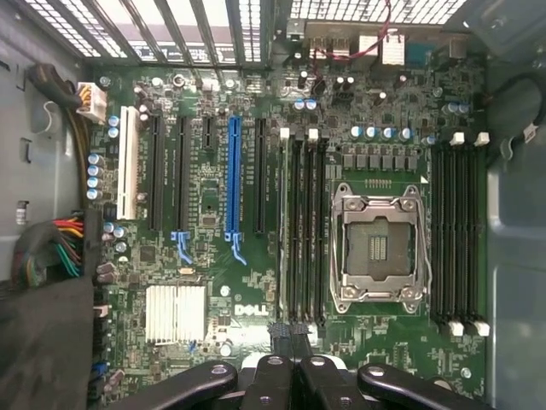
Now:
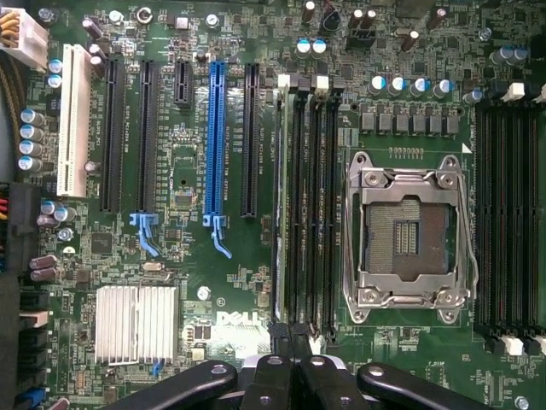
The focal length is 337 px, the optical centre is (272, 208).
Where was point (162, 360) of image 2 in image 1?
[195, 341]
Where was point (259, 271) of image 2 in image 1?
[267, 274]
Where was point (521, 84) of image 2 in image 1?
[462, 134]
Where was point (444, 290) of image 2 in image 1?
[407, 288]
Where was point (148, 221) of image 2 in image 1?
[184, 237]
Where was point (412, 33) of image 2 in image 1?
[381, 94]
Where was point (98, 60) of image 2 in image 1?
[145, 117]
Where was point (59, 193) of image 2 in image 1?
[118, 217]
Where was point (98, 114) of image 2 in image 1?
[144, 156]
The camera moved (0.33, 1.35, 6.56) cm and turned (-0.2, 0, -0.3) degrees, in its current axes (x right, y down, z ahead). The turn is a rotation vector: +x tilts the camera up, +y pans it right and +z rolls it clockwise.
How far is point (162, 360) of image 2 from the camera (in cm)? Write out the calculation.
Same point in image 1: (195, 341)
Lens distortion: small
Without the rotation = (195, 341) rotated by (0.2, 0, 0.3) degrees = (194, 339)
Shift in x = 194 − 162 = 32 px
Pixels from centre = 194 − 272 = -78 px
Depth = (focal length × move right − pixels from centre × move ahead) / shift = (337 × 0.33 − (-78) × 6.56) / 32 = (111.21 − (-511.68)) / 32 = 622.89 / 32 = 19.5 cm
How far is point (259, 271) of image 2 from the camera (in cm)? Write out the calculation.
Same point in image 1: (267, 274)
Lens distortion: small
Without the rotation = (267, 274) rotated by (0.2, 0, 0.3) degrees = (267, 273)
Shift in x = 267 − 259 = 8 px, too small to triangulate
Estimated depth ≈ 20.1 cm
